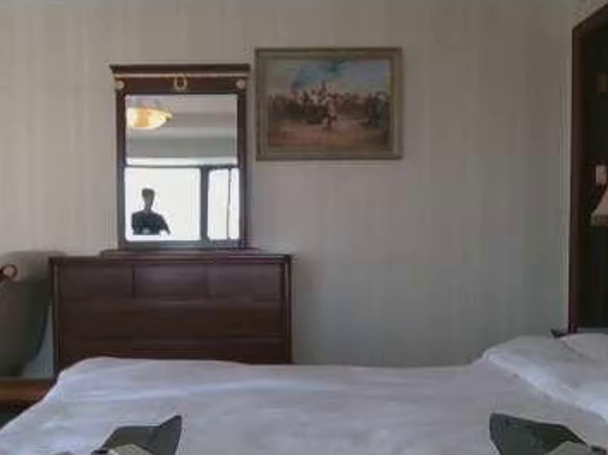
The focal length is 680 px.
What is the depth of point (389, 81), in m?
3.680
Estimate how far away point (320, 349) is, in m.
3.748
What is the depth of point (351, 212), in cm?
371.8
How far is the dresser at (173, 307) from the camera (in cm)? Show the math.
True size ≈ 113.2 cm
Opposite edges: (52, 311), (289, 304)
Apparent size = √((289 - 52)² + (311 - 304)²) = 237 px
Distance = focal length · true size / apparent size = 680 · 113.2 / 237 = 324.8 cm
